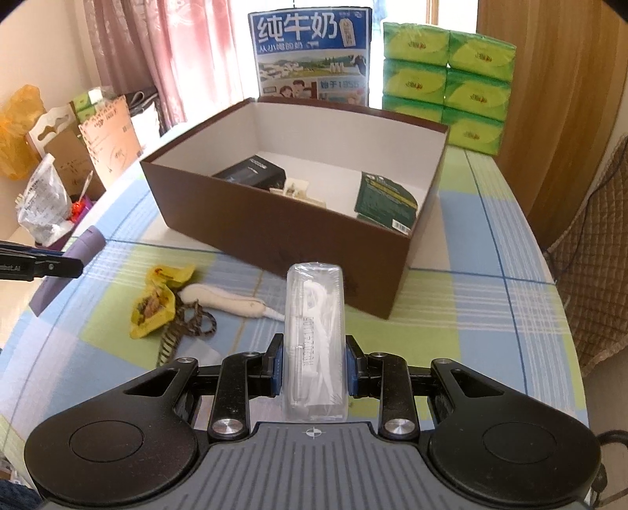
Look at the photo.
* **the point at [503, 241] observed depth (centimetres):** 34
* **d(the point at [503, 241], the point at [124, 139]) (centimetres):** 144
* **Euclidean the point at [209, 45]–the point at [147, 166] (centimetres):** 130
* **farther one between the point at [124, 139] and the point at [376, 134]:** point at [124, 139]
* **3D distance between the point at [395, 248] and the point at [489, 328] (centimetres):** 15
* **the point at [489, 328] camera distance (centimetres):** 26
